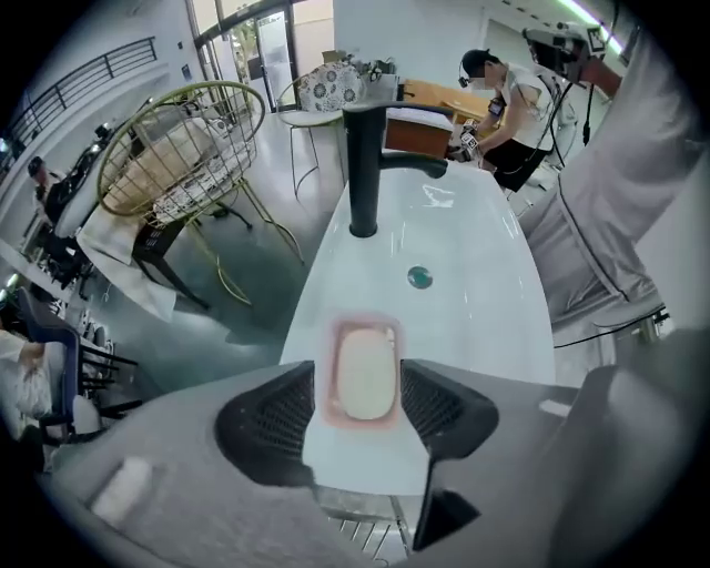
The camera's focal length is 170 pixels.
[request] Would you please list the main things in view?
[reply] Sink, faucet, soap in a pink dish, gripper, chairs, people, glass door.
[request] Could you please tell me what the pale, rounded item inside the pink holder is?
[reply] It looks like a bar of soap.
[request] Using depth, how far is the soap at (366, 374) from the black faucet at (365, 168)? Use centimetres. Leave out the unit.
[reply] 24
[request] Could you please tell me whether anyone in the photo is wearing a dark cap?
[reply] Yes, a person in the background is wearing a dark cap.
